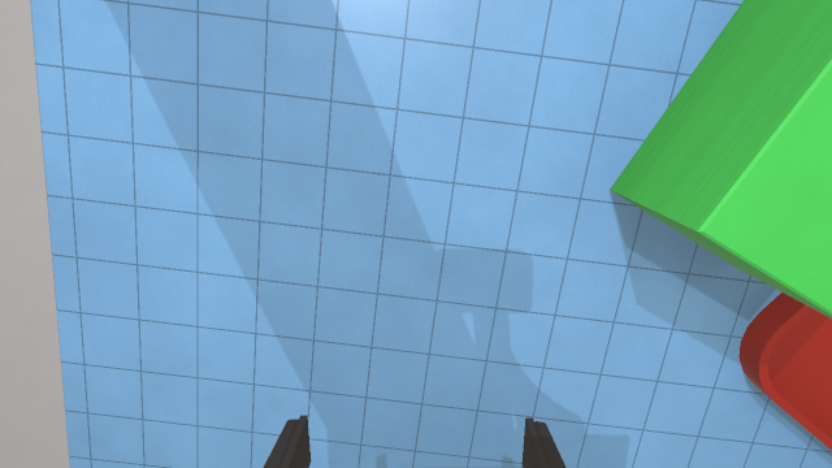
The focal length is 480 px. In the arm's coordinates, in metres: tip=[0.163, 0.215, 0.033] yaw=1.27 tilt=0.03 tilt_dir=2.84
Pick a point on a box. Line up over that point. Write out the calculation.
Box: pixel (752, 150)
Spot straight below the gripper: (420, 262)
Offset right in the picture ≈ 0.088 m
Offset up in the picture ≈ 0.054 m
Picture right, in the arm's axes = (cos(yaw), sin(yaw)) = (cos(1.27), sin(1.27)) = (0.296, 0.955)
Picture up, in the arm's axes = (-sin(yaw), cos(yaw)) = (-0.955, 0.296)
Move = offset right × picture right + offset up × picture up = 0.088 × (0.296, 0.955) + 0.054 × (-0.955, 0.296) = (-0.026, 0.100) m
Goal = tip + move = (0.163, 0.215) + (-0.026, 0.100) = (0.137, 0.315) m
Length of the move = √((-0.026)² + 0.100²) = 0.103 m
Lined up before the move (within 0.02 m)? 0.103 ≥ 0.02, so no
